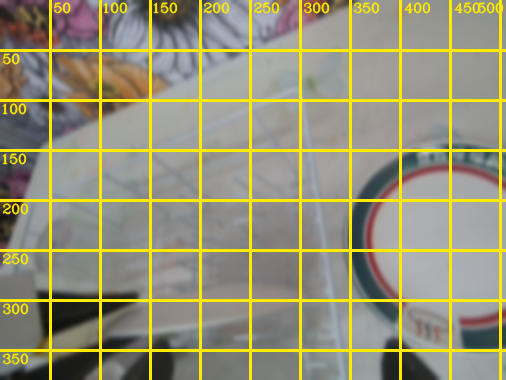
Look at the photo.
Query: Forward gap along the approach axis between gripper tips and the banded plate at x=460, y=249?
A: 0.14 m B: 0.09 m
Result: A
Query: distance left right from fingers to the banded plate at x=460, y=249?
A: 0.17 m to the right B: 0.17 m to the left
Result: A
